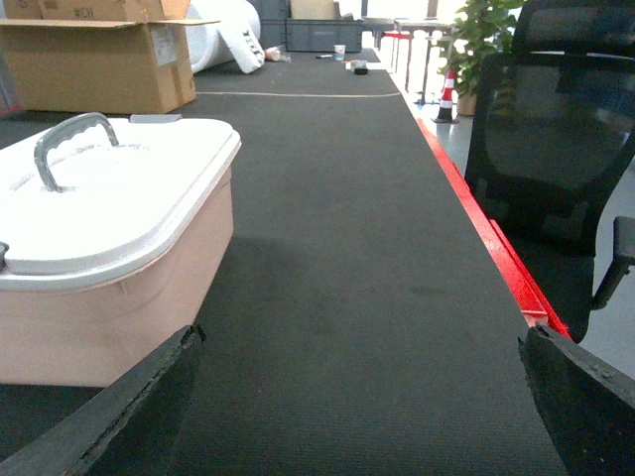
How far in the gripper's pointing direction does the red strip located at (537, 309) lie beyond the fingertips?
27.8cm.
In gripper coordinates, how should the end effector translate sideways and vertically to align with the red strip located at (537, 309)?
Right: 22.7cm, down: 21.5cm.
